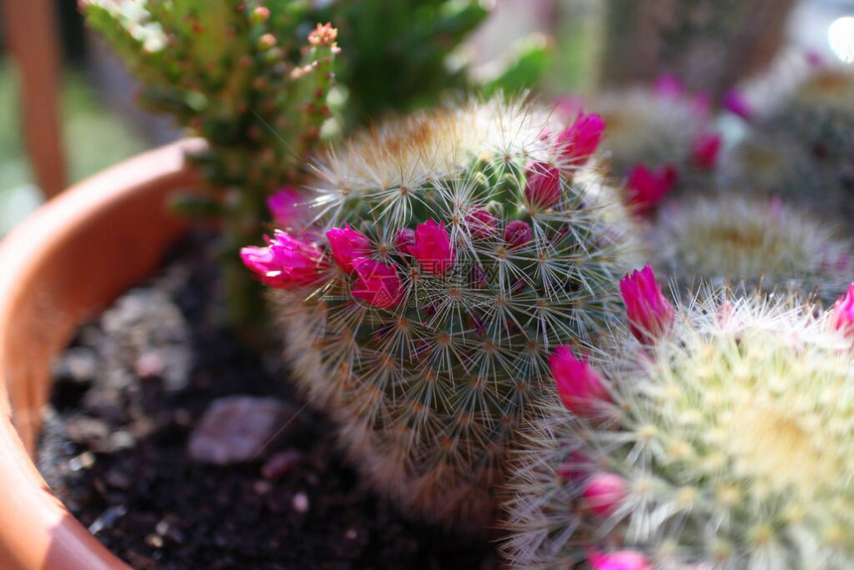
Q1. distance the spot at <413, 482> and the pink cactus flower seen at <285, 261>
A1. 5 centimetres

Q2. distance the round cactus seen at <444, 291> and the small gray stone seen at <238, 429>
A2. 7 centimetres

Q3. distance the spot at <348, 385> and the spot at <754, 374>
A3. 7 centimetres

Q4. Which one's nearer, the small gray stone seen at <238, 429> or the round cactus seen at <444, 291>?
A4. the round cactus

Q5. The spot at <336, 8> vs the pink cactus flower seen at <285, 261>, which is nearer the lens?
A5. the pink cactus flower seen at <285, 261>

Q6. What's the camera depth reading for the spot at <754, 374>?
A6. 16 centimetres

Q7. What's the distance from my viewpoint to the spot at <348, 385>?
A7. 18 centimetres

